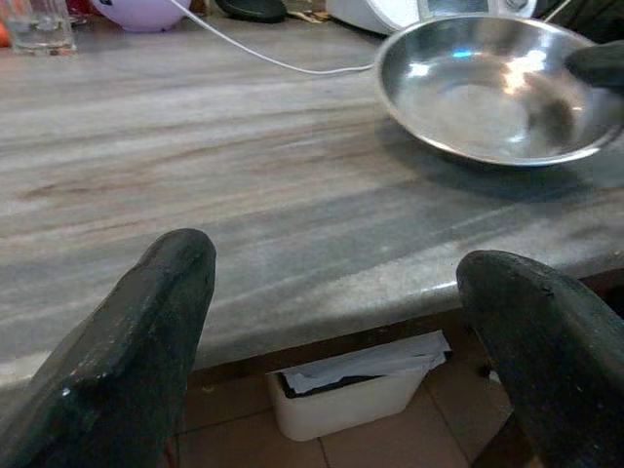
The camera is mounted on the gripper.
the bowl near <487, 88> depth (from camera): 289mm.
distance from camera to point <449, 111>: 281mm.
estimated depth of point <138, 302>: 65mm.
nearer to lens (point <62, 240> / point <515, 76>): Point <62, 240>.
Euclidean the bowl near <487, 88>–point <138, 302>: 296mm.
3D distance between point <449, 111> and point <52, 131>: 271mm.
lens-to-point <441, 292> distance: 163mm.
